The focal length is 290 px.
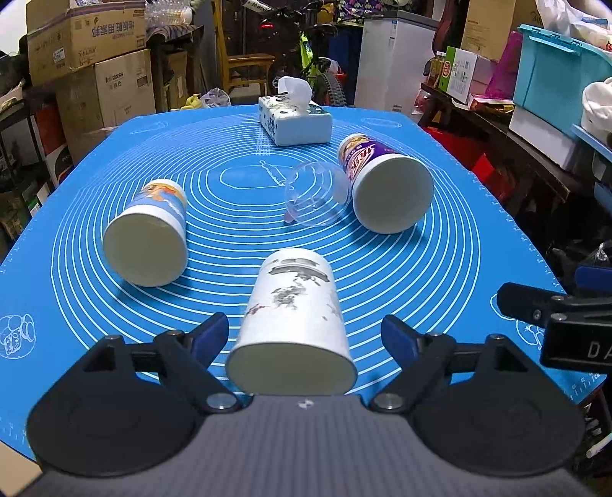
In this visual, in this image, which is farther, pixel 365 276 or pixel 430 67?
pixel 430 67

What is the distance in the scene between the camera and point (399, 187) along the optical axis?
0.799 ft

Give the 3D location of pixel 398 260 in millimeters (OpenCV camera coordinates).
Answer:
(83, 9, 249)

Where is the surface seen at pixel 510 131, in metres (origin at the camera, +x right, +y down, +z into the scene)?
(0.626, -0.366, 0.657)

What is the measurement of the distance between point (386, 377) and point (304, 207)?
0.623 feet

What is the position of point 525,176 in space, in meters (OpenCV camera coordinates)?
(0.594, -0.201, 0.587)

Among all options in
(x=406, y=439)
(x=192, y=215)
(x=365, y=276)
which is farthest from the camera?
(x=192, y=215)

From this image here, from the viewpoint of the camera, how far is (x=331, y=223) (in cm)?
28.1

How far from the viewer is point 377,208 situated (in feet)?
0.830

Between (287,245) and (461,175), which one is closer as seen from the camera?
(287,245)

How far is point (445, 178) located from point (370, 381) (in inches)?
12.93

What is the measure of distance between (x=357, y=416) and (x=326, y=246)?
20.6cm

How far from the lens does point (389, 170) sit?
0.232m

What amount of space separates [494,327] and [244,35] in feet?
10.539

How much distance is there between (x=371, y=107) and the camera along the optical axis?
155.1cm

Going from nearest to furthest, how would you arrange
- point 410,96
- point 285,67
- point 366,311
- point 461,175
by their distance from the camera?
point 366,311 < point 461,175 < point 410,96 < point 285,67

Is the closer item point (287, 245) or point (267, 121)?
point (287, 245)

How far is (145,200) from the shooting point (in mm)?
190

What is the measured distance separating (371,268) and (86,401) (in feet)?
0.730

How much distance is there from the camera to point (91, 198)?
0.978ft

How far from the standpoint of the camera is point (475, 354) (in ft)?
0.278

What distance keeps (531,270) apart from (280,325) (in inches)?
11.69

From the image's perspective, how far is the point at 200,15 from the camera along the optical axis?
1.366 meters
